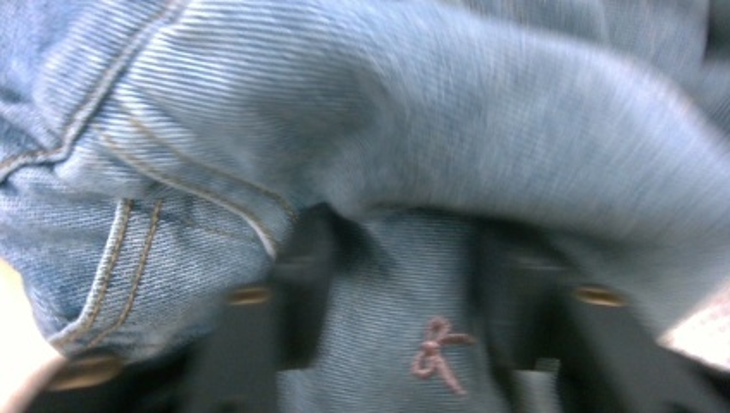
[INFO] camera depth of point (214, 351) (inches): 2
[INFO] camera depth of point (438, 283) (inches): 4
[INFO] distance from camera to point (539, 281) (inches): 3
[INFO] point (617, 396)/point (407, 379) farther from lens: point (407, 379)
[INFO] further back: point (124, 174) or point (352, 21): point (124, 174)
[INFO] est. distance point (214, 351) to point (407, 379) (inches): 2
